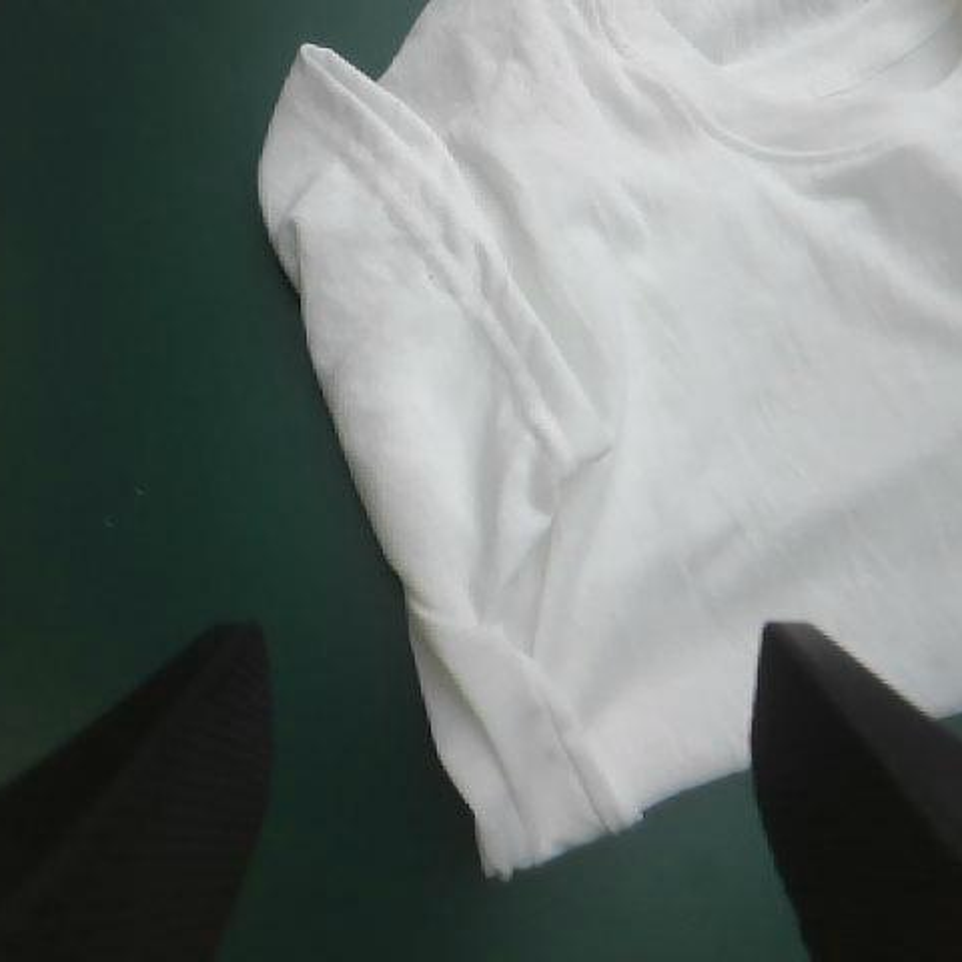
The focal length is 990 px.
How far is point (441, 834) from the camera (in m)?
0.306
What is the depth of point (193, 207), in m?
0.351
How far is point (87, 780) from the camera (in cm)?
8.2
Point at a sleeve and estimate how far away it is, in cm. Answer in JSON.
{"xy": [467, 425], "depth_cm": 33.4}
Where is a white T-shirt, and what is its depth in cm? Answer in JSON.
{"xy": [726, 315], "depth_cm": 35.2}
